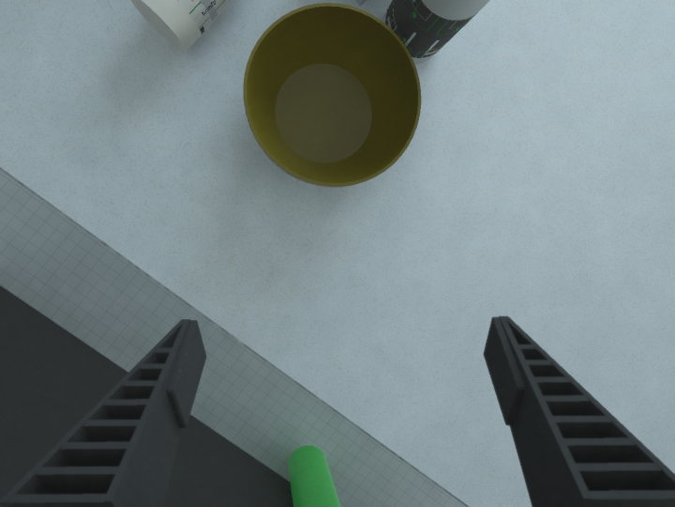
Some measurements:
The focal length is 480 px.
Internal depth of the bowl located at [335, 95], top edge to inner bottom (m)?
0.05 m

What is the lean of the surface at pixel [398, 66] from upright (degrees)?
11°

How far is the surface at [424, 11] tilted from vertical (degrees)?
0°

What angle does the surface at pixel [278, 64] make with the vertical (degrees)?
36°

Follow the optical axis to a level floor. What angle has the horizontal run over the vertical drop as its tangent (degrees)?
10°

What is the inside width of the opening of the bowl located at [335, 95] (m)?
0.11 m

